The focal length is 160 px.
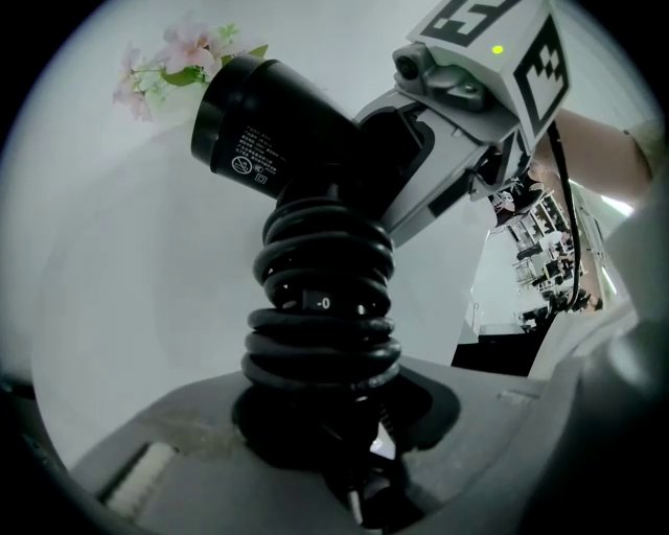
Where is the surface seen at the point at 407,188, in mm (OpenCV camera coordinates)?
(36, -42, 72)

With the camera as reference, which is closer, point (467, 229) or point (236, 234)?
point (236, 234)

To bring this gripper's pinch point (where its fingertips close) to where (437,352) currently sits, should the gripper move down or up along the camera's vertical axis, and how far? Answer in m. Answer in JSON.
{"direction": "down", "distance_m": 0.029}

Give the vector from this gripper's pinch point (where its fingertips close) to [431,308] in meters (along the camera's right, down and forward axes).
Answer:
(0.088, -0.014, 0.033)

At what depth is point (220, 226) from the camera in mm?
127

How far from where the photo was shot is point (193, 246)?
0.377 ft

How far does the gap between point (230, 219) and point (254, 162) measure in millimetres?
85

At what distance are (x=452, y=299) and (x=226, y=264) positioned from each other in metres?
0.234

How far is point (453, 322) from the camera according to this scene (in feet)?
0.480

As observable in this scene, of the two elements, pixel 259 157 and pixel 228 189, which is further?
pixel 228 189

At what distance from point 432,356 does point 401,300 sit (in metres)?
0.066

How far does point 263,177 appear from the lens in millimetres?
78

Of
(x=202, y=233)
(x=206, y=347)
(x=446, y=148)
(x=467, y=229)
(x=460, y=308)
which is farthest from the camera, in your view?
(x=467, y=229)

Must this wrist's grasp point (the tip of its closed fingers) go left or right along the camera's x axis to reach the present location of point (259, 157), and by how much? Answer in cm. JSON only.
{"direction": "left", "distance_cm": 4.9}

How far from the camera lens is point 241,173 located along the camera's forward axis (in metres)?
0.074

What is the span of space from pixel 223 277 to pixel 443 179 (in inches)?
6.49

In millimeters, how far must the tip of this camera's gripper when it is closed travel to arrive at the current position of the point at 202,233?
159

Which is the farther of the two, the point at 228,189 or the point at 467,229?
the point at 467,229

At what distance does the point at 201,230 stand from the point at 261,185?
0.093 meters

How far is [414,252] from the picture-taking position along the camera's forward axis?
16.1 centimetres

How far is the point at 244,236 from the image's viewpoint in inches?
5.18

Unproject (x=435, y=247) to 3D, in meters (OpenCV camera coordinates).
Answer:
(0.121, -0.028, 0.174)

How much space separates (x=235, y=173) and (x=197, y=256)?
8.9 centimetres

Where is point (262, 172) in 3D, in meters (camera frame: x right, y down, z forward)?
(-0.041, -0.054, 0.076)

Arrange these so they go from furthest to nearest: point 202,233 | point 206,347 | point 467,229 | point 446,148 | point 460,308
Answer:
1. point 467,229
2. point 460,308
3. point 202,233
4. point 206,347
5. point 446,148

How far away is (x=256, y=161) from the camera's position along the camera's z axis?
70 millimetres

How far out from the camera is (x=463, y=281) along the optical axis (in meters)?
0.172
